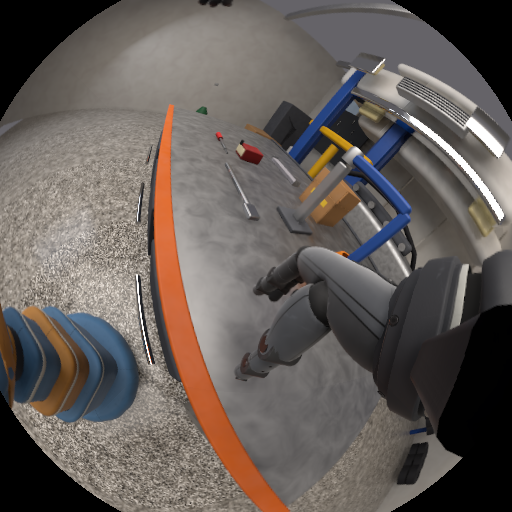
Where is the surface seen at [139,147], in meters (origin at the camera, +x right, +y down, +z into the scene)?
(-1.625, -1.513, 1.713)

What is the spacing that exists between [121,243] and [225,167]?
39.34 inches

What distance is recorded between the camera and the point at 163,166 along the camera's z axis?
0.382 meters

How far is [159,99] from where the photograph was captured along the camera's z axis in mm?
2531

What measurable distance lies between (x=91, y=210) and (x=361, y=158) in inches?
69.25

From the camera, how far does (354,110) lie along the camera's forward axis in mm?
2984

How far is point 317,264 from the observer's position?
98mm

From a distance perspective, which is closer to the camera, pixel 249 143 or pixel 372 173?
pixel 372 173

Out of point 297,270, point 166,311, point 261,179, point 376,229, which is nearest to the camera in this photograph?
point 297,270

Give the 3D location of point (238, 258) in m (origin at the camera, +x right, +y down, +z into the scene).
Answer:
(-0.036, 0.005, 0.354)

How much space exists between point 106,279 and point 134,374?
62.6 cm

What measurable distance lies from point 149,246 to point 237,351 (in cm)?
56.1

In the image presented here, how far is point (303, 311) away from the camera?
0.081 metres

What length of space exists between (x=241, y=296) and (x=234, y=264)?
6.7 cm

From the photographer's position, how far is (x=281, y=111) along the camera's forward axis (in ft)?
11.176

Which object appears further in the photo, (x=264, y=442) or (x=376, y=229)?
(x=376, y=229)

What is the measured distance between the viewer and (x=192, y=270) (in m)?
0.283

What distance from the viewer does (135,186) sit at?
134.5 cm

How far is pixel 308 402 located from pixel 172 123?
1144 mm

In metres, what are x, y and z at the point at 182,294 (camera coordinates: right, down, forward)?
(-0.109, 0.057, 0.238)

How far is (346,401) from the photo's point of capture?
0.261 meters

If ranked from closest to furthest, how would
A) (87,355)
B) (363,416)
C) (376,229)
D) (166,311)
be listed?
(166,311) < (363,416) < (87,355) < (376,229)
